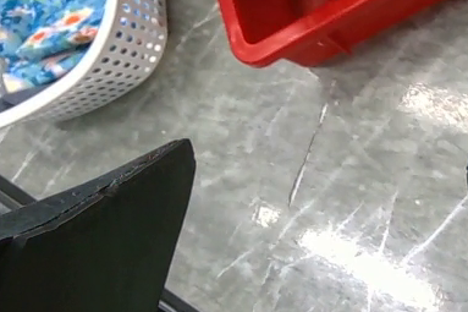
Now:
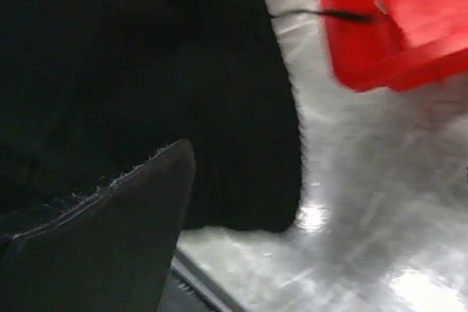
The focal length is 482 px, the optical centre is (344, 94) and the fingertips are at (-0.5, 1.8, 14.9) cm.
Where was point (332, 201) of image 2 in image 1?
[259, 182]
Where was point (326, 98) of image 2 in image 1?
[243, 84]
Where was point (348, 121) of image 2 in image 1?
[266, 103]
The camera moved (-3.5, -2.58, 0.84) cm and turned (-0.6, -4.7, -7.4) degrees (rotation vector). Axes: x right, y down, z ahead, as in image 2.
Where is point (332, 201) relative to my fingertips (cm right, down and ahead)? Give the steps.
Match in image 1: (259, 182)
Lens distortion: small
With the camera's turn undone = (259, 182) rotated by (0.6, 4.7, 7.4) degrees = (289, 167)
Shift in x = 289 - 332 = -43 px
Pixels from centre = 289 - 344 = -55 px
Depth = (focal length * move right - pixels from centre * move ahead) / shift = (482 * (-3.5) - (-55) * 0.84) / (-43) = (-1687 - (-46.2)) / (-43) = -1640.8 / (-43) = 38.2 cm
Right of the camera = (x - centre x) * depth / focal length = (332 - 344) * 38.2 / 482 = -1.0 cm
Down from the camera = (y - centre y) * depth / focal length = (201 - 94) * 38.2 / 482 = 8.5 cm
From the fingertips = (right, down, depth) - fingertips = (-1.0, 8.5, 38.2) - (-0.5, 1.8, 14.9) = (-0.5, 6.7, 23.3) cm
Between the fingers? no
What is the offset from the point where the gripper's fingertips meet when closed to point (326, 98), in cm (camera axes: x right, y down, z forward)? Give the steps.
Match in image 1: (243, 84)
Lens distortion: small
With the camera's turn undone = (243, 84) rotated by (0.6, 4.7, 7.4) degrees = (286, 69)
Shift in x = 286 - 326 = -40 px
Pixels from centre = 286 - 344 = -58 px
Depth = (focal length * move right - pixels from centre * move ahead) / shift = (482 * (-3.5) - (-58) * 0.84) / (-40) = (-1687 - (-48.72)) / (-40) = -1638.28 / (-40) = 41.0 cm
Right of the camera = (x - centre x) * depth / focal length = (326 - 344) * 41.0 / 482 = -1.5 cm
Down from the camera = (y - centre y) * depth / focal length = (98 - 94) * 41.0 / 482 = 0.3 cm
From the fingertips = (right, down, depth) - fingertips = (-1.5, 0.3, 41.0) - (-0.5, 1.8, 14.9) = (-1.0, -1.5, 26.1) cm
Between the fingers? no
